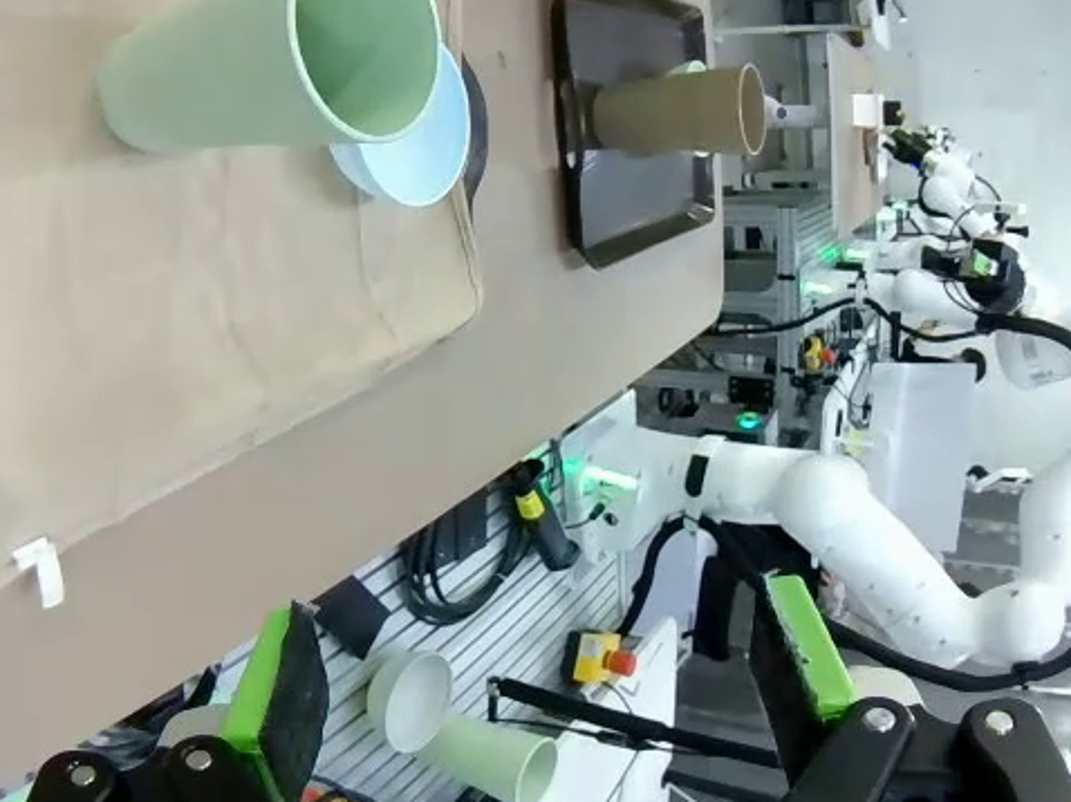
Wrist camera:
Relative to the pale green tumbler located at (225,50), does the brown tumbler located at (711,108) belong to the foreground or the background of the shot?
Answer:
the background
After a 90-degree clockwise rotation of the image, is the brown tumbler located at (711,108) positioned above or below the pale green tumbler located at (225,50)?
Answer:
below
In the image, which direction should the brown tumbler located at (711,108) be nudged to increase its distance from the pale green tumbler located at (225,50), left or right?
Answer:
right
